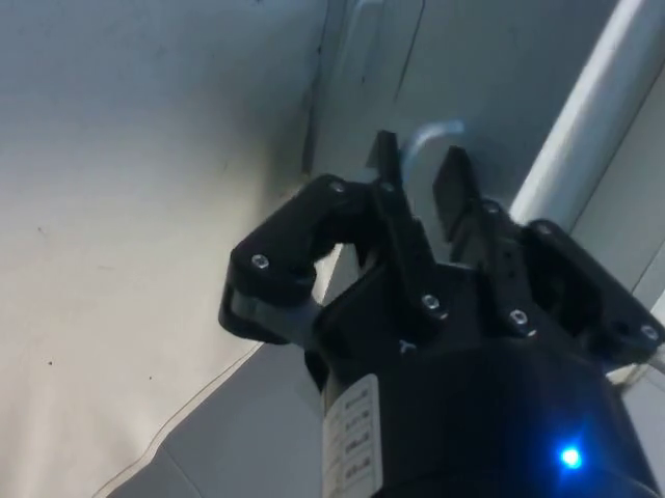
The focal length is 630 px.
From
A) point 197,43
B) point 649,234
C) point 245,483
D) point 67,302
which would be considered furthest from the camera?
point 245,483

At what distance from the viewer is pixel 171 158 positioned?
51.9 cm

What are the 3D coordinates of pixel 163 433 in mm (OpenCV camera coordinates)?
(-198, 201, 737)

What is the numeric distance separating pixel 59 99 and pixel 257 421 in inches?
43.19

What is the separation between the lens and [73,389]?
59.4cm

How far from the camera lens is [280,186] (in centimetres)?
62.8

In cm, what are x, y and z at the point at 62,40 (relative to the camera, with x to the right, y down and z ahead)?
(-17.4, -14.0, 40.8)

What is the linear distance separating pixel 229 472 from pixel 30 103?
110.6 centimetres

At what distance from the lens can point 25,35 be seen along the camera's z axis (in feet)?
1.282

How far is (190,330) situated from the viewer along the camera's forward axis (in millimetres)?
664

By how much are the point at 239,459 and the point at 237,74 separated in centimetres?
105.2

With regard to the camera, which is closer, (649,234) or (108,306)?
(649,234)

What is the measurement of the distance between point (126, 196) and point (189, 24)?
14.4 centimetres

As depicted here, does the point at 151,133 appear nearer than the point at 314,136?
Yes

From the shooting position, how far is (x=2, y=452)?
57.6 cm

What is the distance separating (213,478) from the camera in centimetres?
136.9

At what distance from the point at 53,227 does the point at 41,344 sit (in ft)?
0.384

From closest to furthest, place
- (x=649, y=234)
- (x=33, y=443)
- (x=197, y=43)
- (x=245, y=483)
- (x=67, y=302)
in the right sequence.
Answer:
(x=649, y=234) → (x=197, y=43) → (x=67, y=302) → (x=33, y=443) → (x=245, y=483)

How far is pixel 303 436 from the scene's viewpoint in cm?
137.8

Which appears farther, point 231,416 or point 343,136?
point 231,416

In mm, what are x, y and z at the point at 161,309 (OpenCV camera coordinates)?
(-168, 48, 614)

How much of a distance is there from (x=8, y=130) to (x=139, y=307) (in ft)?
0.727

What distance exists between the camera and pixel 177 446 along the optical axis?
142.6cm
